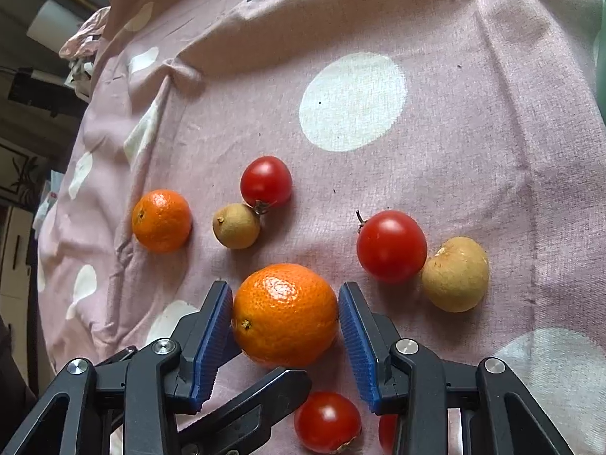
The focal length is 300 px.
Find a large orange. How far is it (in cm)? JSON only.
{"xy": [284, 312], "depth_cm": 9.7}
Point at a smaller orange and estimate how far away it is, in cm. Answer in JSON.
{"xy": [161, 221], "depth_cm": 18.1}
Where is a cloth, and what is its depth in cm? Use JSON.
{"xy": [394, 34], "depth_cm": 15.9}
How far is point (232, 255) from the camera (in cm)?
17.8
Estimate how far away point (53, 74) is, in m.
0.933
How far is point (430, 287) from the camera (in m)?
0.100
